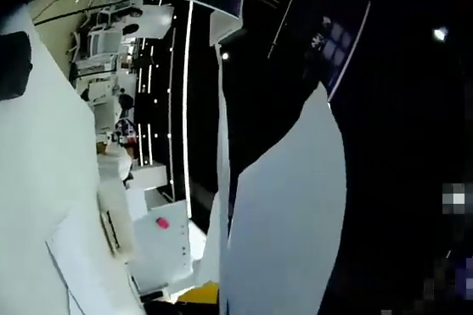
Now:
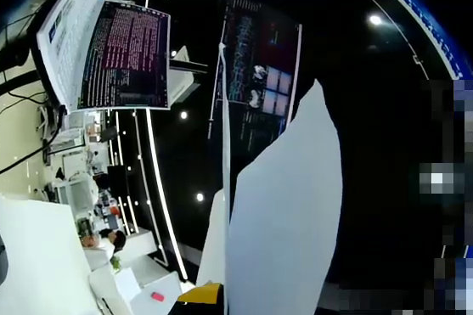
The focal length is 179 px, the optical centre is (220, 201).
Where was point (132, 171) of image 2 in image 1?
[157, 104]
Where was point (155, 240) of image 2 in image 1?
[168, 175]
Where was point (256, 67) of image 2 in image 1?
[324, 17]
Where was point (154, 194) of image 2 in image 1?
[177, 129]
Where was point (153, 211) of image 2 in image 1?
[171, 146]
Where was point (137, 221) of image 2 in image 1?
[153, 153]
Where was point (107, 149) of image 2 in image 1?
[136, 80]
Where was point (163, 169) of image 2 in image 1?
[191, 106]
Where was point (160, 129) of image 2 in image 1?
[193, 68]
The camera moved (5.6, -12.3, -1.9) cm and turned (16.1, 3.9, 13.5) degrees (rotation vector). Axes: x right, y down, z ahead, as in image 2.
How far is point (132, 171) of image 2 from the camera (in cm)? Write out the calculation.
In image 1: (157, 104)
Lens distortion: too large to triangulate
Estimated depth ≈ 576.7 cm
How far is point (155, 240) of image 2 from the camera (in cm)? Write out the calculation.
In image 1: (168, 175)
Lens distortion: small
With the camera's turn undone = (168, 175) rotated by (-16.1, -3.9, -13.5) degrees = (155, 240)
Disparity in x = 155 - 155 = 0 px, too small to triangulate
Estimated depth ≈ 568.3 cm
